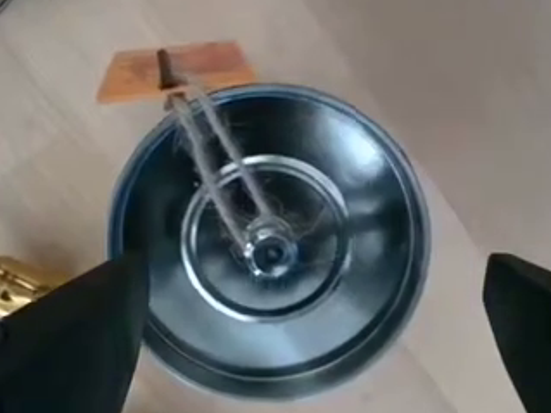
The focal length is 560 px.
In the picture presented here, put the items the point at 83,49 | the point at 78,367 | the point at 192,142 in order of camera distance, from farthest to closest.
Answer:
the point at 83,49 → the point at 192,142 → the point at 78,367

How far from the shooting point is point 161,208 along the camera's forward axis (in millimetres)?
127

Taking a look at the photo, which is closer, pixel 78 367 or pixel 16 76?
pixel 78 367

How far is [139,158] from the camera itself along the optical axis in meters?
0.125

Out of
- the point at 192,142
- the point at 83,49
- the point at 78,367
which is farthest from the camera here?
the point at 83,49

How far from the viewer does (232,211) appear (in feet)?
0.413

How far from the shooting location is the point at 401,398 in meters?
0.236

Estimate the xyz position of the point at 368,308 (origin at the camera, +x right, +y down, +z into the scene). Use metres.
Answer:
(0.022, 0.024, 0.134)

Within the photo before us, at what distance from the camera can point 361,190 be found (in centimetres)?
12.7

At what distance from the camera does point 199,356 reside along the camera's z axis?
5.25 inches

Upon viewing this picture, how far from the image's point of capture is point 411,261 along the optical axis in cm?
13.1

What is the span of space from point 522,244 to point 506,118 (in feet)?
0.167

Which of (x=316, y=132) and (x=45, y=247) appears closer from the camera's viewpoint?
(x=316, y=132)

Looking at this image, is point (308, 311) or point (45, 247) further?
point (45, 247)

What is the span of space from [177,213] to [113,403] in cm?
4.8

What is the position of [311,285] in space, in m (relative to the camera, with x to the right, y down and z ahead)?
(0.008, 0.018, 0.132)

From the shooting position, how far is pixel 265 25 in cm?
20.4

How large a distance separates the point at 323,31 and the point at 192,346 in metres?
0.127

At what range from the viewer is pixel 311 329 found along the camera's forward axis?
134 millimetres

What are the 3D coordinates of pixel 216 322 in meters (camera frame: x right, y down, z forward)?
(-0.014, 0.027, 0.132)

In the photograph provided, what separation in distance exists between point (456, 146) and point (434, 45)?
3.9 cm

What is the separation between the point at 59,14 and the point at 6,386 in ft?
0.569

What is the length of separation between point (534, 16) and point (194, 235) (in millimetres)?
161
